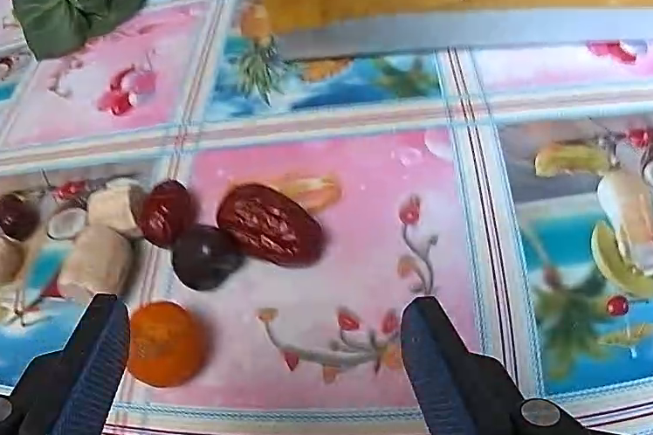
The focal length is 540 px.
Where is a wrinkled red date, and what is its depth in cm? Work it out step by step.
Location: (268, 224)
Edges: (223, 198), (318, 257)
Size in pixels = √((318 - 223)² + (257 - 198)²) = 112 px
Actual size ≈ 4.5 cm
Distance = focal length · actual size / size in pixels = 540 · 4.5 / 112 = 21.7 cm
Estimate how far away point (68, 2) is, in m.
0.379
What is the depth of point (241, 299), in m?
0.214
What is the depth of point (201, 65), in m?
0.323
